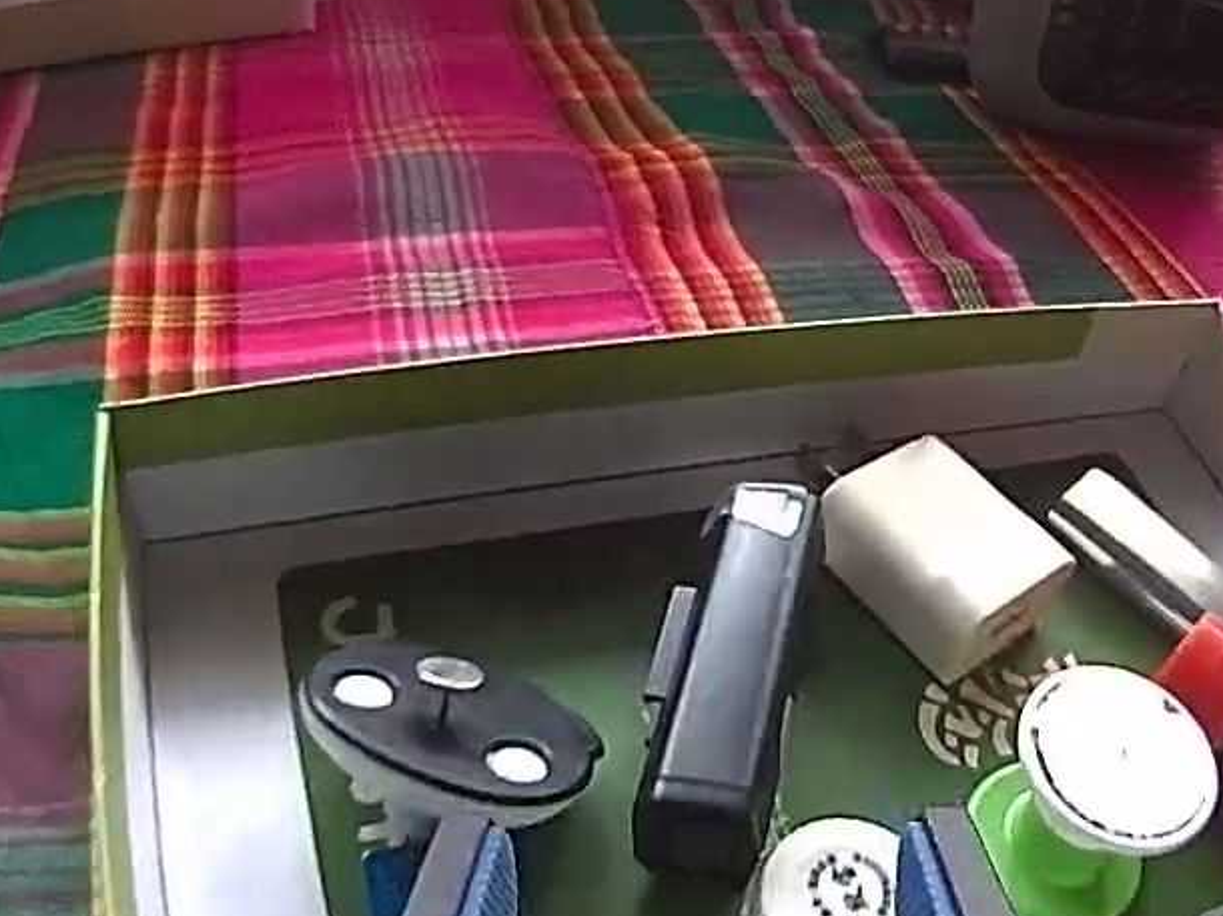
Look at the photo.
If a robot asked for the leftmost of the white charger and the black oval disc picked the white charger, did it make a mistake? Yes.
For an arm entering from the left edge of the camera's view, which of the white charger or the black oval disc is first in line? The black oval disc.
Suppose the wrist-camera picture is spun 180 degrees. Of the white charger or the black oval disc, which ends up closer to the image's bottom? The white charger.
